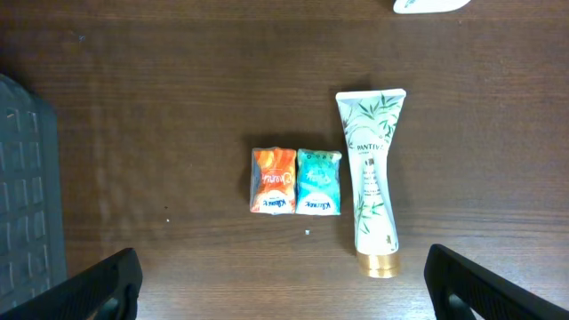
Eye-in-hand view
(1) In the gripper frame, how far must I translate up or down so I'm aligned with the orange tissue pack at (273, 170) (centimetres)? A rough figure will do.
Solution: 8 cm down
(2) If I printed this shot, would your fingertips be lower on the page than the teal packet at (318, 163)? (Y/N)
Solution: Y
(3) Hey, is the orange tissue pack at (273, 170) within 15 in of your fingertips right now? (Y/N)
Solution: Y
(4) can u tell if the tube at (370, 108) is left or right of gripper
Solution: right
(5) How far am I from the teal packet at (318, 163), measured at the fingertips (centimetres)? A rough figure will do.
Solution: around 23 cm
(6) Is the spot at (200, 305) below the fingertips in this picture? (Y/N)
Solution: Y
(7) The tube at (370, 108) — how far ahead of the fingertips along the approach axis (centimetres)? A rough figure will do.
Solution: around 25 cm
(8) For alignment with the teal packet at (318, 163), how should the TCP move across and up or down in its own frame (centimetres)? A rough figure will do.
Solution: 4 cm right and 7 cm down
